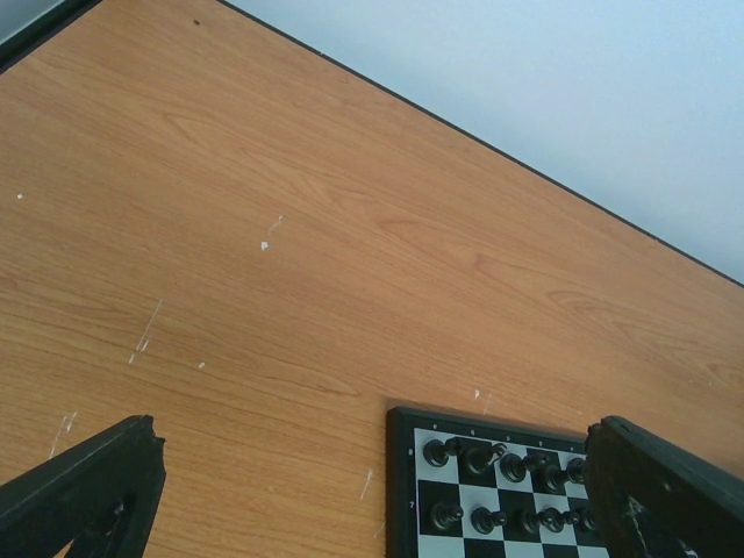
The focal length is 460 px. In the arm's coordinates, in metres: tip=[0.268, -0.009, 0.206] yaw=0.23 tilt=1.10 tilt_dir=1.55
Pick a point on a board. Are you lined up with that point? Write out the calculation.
Board: pixel (420, 485)
Where the gripper would land if it went straight down: (217, 536)
Offset right in the picture ≈ 0.117 m
Offset up in the picture ≈ 0.032 m
Picture right, in the arm's axes = (cos(yaw), sin(yaw)) = (cos(0.23), sin(0.23)) = (0.974, 0.228)
Picture up, in the arm's axes = (-sin(yaw), cos(yaw)) = (-0.228, 0.974)
Move = offset right × picture right + offset up × picture up = 0.117 × (0.974, 0.228) + 0.032 × (-0.228, 0.974) = (0.107, 0.058) m
Target = tip + move = (0.268, -0.009) + (0.107, 0.058) = (0.375, 0.049) m
Length of the move = √(0.107² + 0.058²) = 0.122 m
Lined up (within 0.02 m)? 0.122 ≥ 0.02, so no
